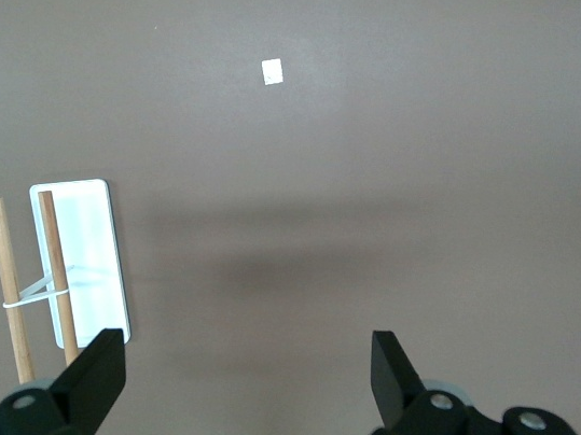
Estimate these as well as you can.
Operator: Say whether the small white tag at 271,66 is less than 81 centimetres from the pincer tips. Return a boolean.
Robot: true
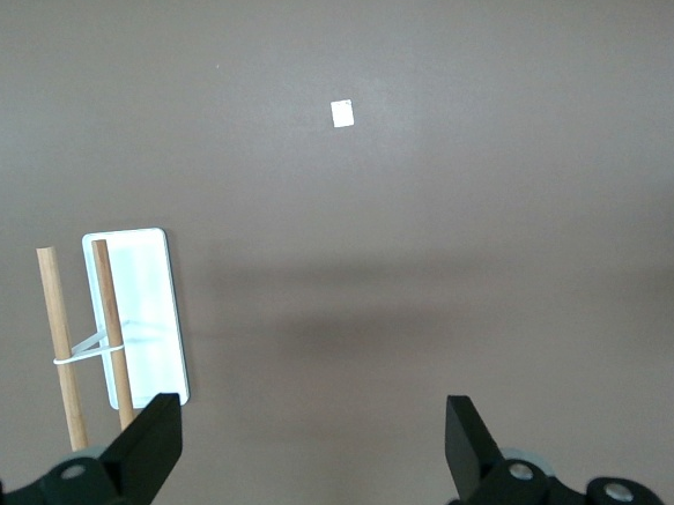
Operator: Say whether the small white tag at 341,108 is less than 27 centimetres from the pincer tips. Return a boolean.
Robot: false
